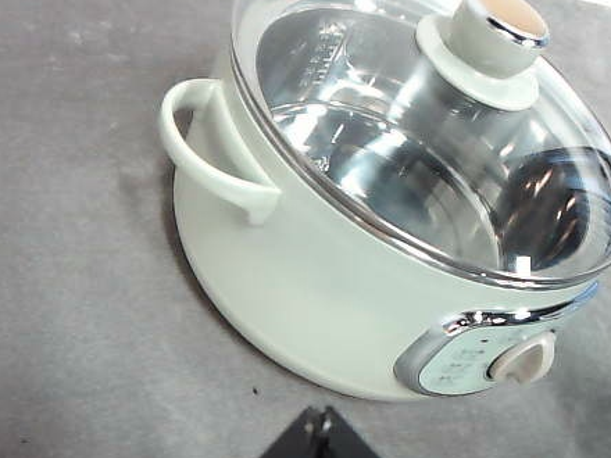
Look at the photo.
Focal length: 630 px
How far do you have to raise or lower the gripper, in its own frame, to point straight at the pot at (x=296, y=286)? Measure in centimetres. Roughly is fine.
3 down
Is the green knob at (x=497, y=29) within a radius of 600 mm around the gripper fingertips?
Yes.
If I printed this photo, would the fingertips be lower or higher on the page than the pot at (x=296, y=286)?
Lower.
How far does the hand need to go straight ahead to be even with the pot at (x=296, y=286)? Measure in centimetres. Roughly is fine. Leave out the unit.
17
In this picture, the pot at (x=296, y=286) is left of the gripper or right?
left
